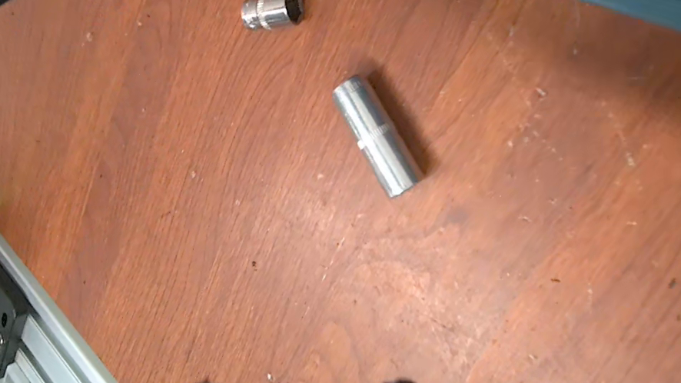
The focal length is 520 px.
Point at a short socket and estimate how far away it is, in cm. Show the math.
Pixel: (271, 11)
Opposite edges: (241, 15), (302, 5)
Apparent span = sqrt((302 - 241)**2 + (15 - 5)**2) = 62 px
Actual span ~ 2.8 cm
Depth = focal length * actual span / apparent span = 520 * 2.8 / 62 = 23.5 cm
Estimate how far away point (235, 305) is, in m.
0.265
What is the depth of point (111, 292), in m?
0.318
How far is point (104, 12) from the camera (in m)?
0.306
